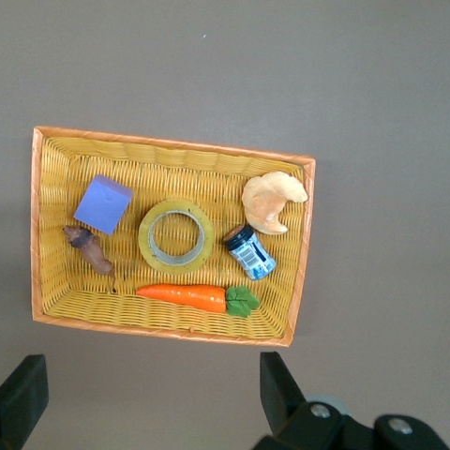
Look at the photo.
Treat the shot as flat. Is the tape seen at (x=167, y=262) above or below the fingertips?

above

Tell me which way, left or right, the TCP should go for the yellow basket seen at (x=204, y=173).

right

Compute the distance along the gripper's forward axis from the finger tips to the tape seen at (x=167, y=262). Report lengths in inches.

approx. 15.4 in

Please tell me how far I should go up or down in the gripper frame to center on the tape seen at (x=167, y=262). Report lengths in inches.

down by 1.6 in

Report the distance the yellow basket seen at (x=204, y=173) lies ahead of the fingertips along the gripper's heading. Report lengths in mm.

approx. 409 mm

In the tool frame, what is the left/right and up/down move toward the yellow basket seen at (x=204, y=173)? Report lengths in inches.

right by 2.2 in; up by 3.7 in

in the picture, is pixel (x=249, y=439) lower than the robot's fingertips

yes

